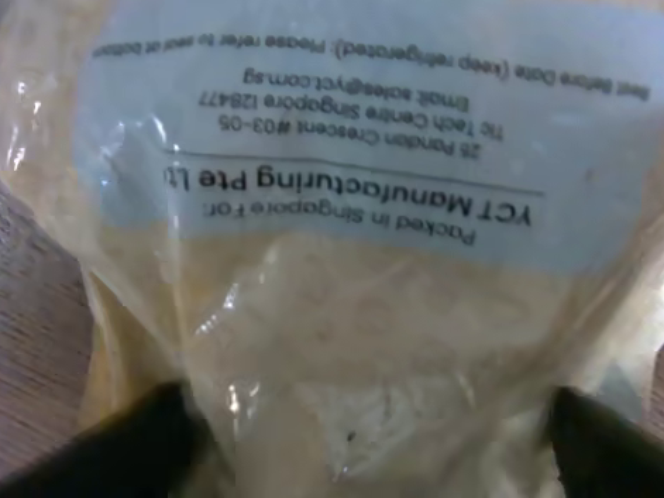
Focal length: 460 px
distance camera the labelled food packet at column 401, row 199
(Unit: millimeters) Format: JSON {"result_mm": 81}
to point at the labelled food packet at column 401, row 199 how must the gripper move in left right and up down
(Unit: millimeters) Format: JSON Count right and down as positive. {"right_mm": 6, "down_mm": -44}
